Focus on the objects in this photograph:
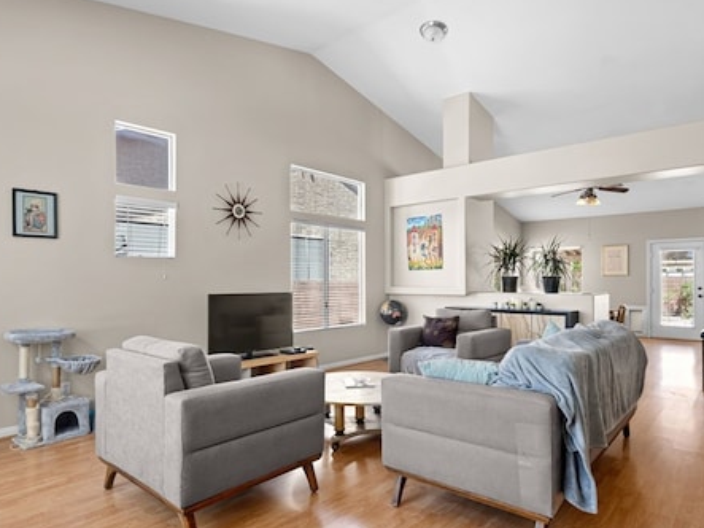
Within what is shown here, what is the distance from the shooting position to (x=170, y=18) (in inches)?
204

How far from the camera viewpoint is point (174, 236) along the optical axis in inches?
204

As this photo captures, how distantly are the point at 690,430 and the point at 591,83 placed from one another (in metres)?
4.16

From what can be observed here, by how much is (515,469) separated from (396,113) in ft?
20.8

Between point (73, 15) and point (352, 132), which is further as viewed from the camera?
point (352, 132)

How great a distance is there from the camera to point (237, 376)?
3469 mm

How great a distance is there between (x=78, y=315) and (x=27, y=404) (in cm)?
86

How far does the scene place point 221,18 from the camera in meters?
5.26

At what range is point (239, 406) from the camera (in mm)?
2447

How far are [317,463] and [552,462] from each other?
1.80 meters

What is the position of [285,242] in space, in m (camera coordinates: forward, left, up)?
(6.15, 0.83, 0.26)

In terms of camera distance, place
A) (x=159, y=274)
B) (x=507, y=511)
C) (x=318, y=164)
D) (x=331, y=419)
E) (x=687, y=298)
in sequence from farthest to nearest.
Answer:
(x=687, y=298) → (x=318, y=164) → (x=159, y=274) → (x=331, y=419) → (x=507, y=511)

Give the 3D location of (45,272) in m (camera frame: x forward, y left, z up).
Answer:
(4.29, 2.61, -0.08)

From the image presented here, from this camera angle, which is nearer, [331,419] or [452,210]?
[331,419]

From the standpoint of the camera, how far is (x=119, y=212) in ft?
15.8

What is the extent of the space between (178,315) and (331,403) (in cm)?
244

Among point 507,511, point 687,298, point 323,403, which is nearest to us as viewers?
point 507,511

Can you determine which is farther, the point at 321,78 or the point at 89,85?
the point at 321,78

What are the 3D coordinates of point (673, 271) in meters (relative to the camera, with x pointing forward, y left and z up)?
(9.23, -6.47, -0.15)

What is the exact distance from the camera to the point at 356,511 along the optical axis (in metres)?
2.59

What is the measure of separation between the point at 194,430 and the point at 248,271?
3.59 m

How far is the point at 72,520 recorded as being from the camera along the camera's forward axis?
103 inches

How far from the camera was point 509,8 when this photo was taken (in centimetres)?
511
